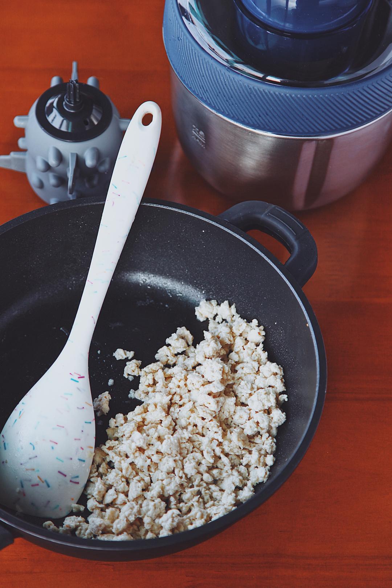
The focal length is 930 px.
(1) What's the camera's distance to the spoon handle @ x=117, y=216, in m?
Solution: About 0.598 m
(2) How far into the scene is the black pan handle @ x=280, y=232, counting from the camera, in m?
Solution: About 0.596 m
